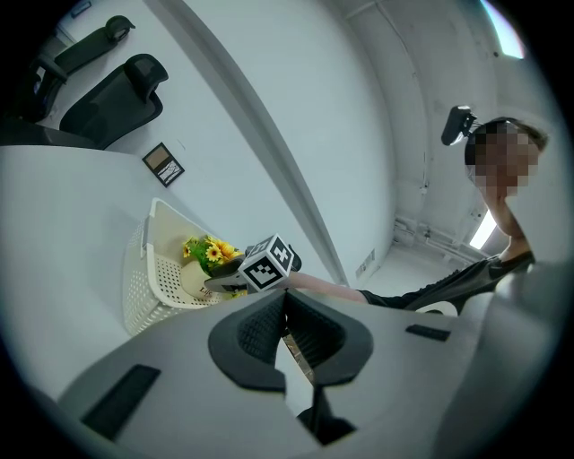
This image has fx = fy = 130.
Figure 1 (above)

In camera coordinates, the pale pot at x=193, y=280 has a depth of 0.269 m.
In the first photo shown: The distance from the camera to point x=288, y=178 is 0.946 m.
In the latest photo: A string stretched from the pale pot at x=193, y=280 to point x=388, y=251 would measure 3.230 m.
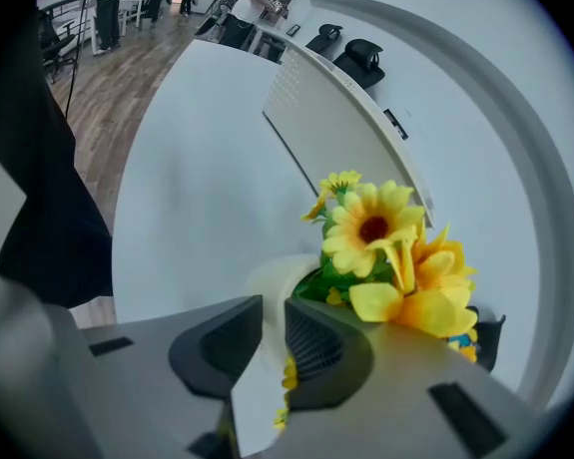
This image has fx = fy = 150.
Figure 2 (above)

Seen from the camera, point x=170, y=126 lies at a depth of 0.149 m.
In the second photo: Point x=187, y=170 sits 0.146 m from the camera.
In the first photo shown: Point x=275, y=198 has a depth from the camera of 0.968 m.
